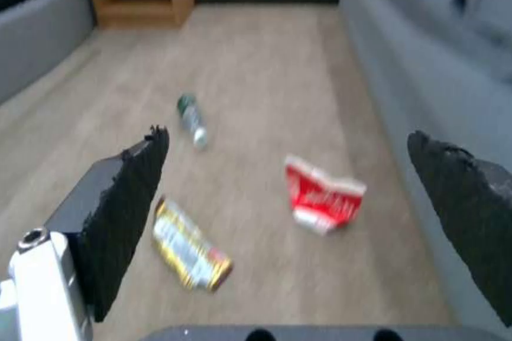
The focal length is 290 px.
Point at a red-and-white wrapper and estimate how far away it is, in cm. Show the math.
Pixel: (326, 201)
Opposite edges: (289, 187), (356, 214)
Span in pixels = √((356 - 289)² + (214 - 187)²) = 72 px
Real span ≈ 14.3 cm
Distance from the camera = focal length · real span / span in pixels = 290 · 14.3 / 72 = 57.6 cm
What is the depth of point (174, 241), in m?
0.545
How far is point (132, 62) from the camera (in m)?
1.144
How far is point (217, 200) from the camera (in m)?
0.642
